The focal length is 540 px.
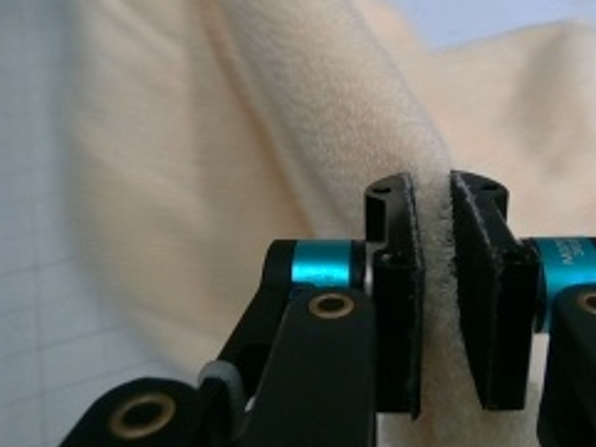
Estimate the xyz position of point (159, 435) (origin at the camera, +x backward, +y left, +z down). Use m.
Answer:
(-0.055, 0.013, 0.021)

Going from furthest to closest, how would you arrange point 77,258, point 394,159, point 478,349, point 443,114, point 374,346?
1. point 443,114
2. point 77,258
3. point 394,159
4. point 478,349
5. point 374,346

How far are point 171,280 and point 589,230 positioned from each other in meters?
0.222

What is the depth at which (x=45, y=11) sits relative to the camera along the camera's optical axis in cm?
36.2

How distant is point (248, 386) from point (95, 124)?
26.1 centimetres

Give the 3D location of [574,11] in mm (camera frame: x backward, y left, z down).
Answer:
(-413, -231, -178)

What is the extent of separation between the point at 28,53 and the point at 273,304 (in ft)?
1.052

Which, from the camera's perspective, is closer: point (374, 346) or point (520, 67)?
point (374, 346)

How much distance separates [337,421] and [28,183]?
27.0cm

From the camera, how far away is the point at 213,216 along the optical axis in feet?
0.903

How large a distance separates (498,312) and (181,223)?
0.703ft

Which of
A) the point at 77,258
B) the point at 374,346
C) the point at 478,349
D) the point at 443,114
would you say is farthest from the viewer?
the point at 443,114

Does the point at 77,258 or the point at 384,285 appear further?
the point at 77,258

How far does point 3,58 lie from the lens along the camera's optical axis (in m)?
0.334

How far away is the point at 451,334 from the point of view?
0.340ft

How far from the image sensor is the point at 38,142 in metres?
0.299

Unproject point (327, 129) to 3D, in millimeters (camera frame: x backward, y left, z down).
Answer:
(-162, -9, -29)

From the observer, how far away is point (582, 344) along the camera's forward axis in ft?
0.195

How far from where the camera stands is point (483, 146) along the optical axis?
314 mm

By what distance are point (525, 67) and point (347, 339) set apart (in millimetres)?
361

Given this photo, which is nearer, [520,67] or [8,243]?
[8,243]

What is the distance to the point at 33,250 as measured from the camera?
10.32 inches

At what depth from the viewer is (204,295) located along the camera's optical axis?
0.252 metres
